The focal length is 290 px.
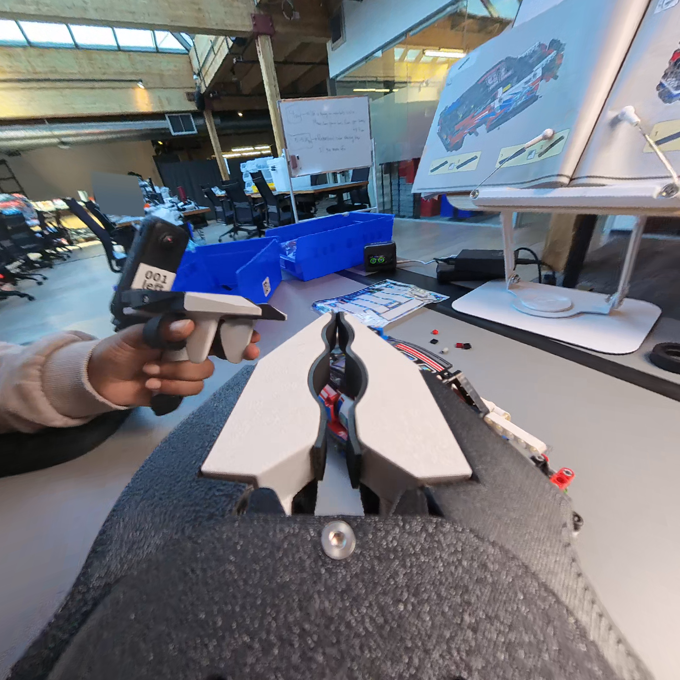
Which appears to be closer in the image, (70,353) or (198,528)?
(198,528)

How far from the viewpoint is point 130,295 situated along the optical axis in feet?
0.804

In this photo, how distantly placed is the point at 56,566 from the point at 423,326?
0.436 m

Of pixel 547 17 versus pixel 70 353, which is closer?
pixel 70 353

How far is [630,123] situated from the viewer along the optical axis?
0.263 meters

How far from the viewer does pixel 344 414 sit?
23.9 centimetres

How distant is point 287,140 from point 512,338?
3054mm

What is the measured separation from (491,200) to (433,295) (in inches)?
6.87

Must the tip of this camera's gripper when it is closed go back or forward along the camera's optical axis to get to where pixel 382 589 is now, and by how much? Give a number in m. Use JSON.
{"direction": "back", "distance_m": 0.109}

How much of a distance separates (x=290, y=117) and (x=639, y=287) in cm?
304.6

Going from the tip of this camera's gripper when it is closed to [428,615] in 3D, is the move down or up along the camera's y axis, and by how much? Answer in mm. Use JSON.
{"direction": "down", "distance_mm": 54}

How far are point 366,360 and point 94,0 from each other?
235.97 inches

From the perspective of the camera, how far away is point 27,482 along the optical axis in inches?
10.56

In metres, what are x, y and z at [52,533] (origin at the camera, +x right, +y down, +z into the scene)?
(-0.224, 0.151, 0.222)

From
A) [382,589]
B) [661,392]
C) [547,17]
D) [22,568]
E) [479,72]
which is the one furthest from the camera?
[479,72]

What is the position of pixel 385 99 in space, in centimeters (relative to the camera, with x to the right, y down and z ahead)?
(74.6, -390.9, 464.1)

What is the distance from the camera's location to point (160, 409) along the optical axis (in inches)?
10.75

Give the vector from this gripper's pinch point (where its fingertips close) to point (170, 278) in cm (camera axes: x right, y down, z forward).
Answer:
(-18.9, -5.4, 16.5)

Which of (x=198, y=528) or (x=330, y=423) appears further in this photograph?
(x=330, y=423)

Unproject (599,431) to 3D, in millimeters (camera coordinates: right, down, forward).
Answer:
(217, 77, 239)

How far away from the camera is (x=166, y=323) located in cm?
23.7

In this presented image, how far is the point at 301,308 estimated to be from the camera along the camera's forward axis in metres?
0.549

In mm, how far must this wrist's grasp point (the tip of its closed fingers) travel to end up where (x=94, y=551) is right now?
122

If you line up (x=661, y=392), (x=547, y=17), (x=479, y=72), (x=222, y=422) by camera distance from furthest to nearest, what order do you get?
(x=479, y=72), (x=547, y=17), (x=661, y=392), (x=222, y=422)

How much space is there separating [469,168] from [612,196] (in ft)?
0.614

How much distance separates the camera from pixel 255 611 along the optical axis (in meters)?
0.042

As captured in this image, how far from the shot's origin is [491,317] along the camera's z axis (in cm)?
41.9
